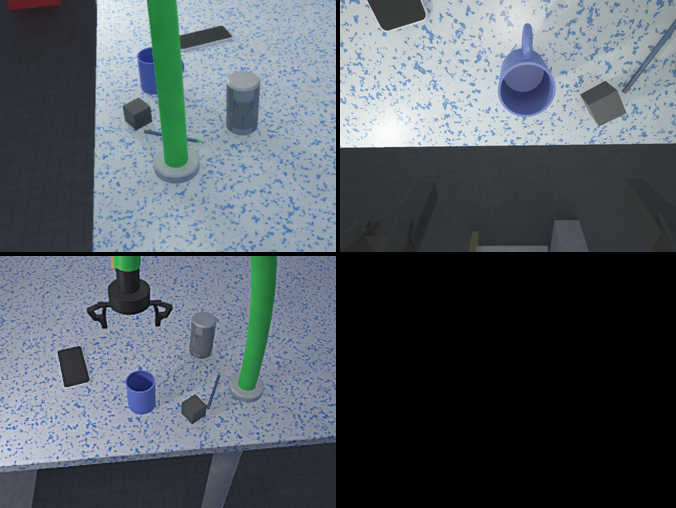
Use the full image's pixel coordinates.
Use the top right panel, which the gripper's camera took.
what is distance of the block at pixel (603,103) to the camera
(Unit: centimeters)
30.3 cm.

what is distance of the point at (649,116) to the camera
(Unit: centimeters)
36.2 cm.

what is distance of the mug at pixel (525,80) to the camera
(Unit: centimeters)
32.8 cm.

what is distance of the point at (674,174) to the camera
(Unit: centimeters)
157.4 cm.

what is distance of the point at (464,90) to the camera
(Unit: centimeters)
34.2 cm.

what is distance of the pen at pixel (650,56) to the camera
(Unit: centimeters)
30.4 cm.

